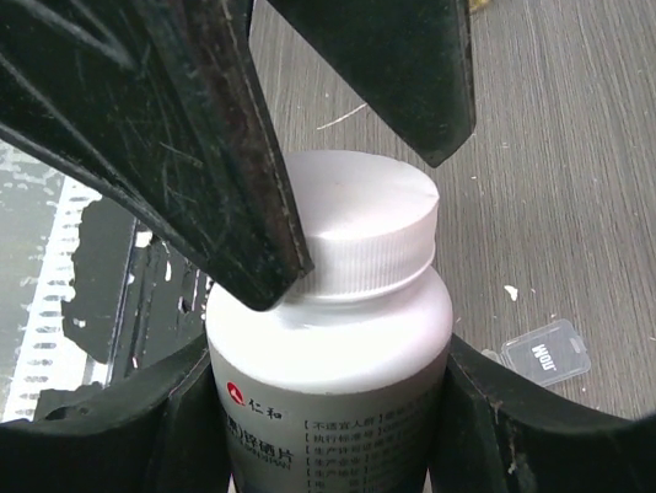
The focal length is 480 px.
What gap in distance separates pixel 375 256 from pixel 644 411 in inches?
10.28

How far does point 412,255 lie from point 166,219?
0.130 feet

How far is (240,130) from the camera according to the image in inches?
2.25

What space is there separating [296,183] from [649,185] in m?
0.307

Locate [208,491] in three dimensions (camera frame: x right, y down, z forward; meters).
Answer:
(-0.026, 0.054, 0.104)

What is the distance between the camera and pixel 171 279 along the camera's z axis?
1.080 feet

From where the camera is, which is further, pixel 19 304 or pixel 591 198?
pixel 19 304

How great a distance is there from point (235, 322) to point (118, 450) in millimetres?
31

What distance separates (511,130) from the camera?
337 mm

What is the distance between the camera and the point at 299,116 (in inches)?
14.46

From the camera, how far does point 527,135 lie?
33.4cm

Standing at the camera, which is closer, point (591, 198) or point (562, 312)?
point (562, 312)

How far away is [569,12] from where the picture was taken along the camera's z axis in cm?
37.1

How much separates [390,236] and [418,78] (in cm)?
4.3

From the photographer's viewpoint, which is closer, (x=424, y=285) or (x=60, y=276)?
(x=424, y=285)

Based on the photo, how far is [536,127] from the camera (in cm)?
33.5

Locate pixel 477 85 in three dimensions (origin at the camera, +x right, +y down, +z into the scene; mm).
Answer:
(110, -118, 355)

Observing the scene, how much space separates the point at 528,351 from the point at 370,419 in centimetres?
19.3

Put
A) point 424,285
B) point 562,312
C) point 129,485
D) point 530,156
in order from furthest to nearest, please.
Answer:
point 530,156 > point 562,312 > point 424,285 > point 129,485

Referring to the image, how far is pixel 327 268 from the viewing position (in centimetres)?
7.8

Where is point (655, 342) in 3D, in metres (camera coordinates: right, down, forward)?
(0.189, 0.055, 0.270)

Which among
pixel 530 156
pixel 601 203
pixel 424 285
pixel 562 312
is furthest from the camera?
pixel 530 156

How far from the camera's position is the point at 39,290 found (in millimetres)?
338
